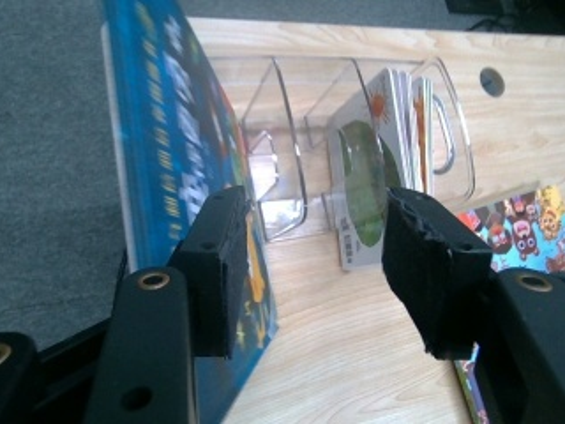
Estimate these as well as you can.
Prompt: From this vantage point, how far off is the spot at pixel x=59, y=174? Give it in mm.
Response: 948

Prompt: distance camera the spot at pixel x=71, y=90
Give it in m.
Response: 0.996

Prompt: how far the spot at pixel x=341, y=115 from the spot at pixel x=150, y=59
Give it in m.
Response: 0.280

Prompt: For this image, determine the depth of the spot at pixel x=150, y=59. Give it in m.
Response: 0.158

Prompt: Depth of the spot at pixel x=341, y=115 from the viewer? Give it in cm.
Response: 40.9

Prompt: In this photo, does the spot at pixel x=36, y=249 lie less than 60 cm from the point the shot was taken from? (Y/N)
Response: N

